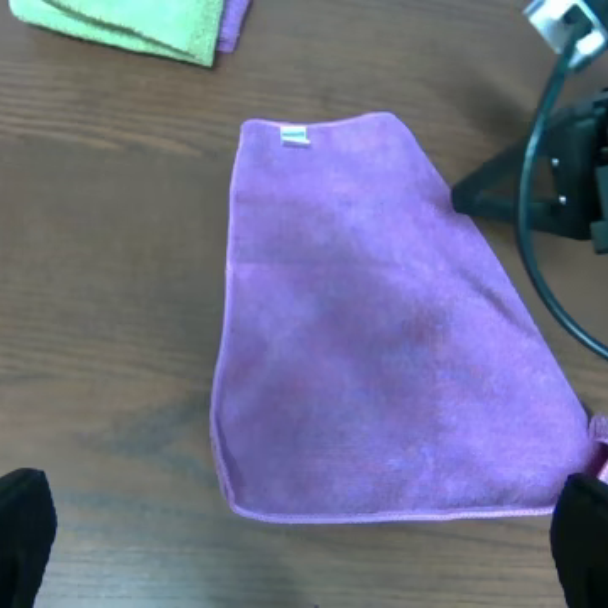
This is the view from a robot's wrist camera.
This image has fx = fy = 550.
To bring the fingertips to the lime-green cloth at x=168, y=27, the gripper must move 10.0cm to the left, 7.9cm up and 39.7cm forward.
Seen from the camera, the lilac cloth at x=397, y=411 lies at a depth of 34.9cm.
The lateral move that lines the hand up with the lilac cloth at x=397, y=411 is 6.4cm to the right.
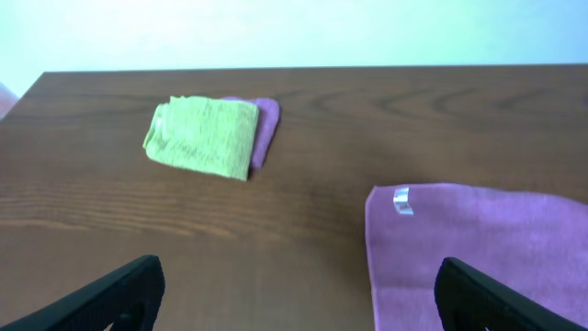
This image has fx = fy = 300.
Seen from the camera, the lime-green cloth at x=200, y=134 lies at a depth of 42.4cm.
The lateral move that lines the hand up with the lilac cloth at x=515, y=233 is 27.0cm to the right.
